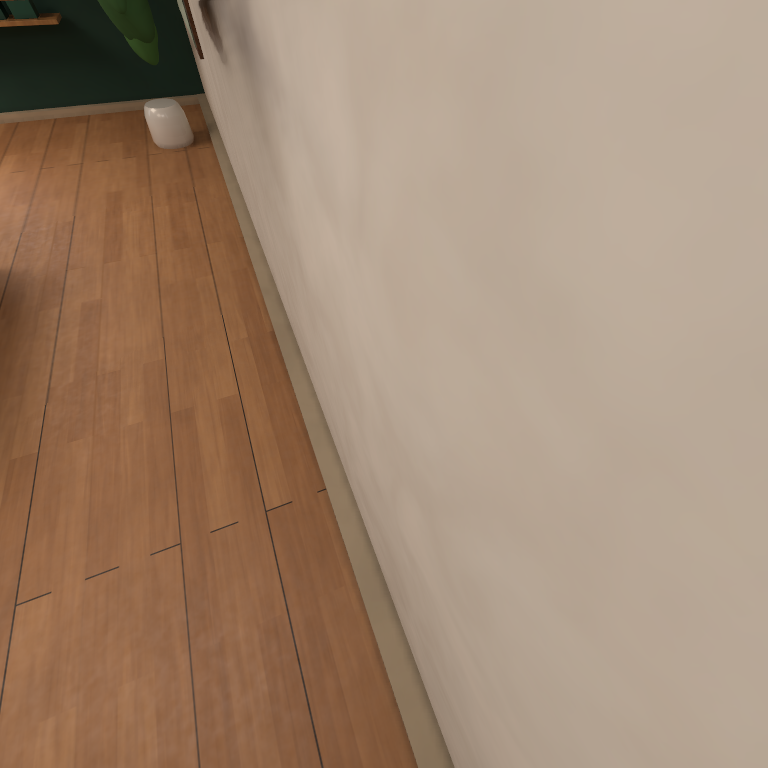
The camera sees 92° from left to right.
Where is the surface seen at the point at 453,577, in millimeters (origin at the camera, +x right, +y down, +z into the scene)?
(112, 312, 596)

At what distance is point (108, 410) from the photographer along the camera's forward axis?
7.475ft

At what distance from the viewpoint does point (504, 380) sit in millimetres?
290

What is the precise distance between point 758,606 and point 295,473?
6.747 ft

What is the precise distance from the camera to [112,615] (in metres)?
1.646

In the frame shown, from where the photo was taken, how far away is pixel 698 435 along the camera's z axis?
0.528 feet

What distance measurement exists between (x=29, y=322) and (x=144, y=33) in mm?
3333

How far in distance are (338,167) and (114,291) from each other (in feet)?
10.534

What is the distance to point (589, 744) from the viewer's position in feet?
1.101

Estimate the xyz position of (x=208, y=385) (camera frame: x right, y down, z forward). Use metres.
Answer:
(-1.146, 0.010, 2.411)

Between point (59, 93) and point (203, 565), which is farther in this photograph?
point (59, 93)

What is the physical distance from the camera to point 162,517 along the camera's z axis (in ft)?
6.248

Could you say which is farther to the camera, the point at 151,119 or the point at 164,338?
the point at 151,119

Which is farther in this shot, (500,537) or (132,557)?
(132,557)

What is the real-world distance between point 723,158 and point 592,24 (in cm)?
8.1

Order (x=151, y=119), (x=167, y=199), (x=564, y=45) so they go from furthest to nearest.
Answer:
1. (x=151, y=119)
2. (x=167, y=199)
3. (x=564, y=45)

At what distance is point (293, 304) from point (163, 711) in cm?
181.3

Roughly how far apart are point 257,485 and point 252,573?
0.439 meters

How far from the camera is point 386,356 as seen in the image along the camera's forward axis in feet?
1.906

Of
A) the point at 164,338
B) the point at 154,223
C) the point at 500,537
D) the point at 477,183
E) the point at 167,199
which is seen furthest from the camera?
the point at 167,199

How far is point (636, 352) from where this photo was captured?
177 mm

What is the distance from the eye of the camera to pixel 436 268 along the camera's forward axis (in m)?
0.340

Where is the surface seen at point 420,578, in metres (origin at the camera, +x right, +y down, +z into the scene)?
(0.086, 0.456, 0.866)
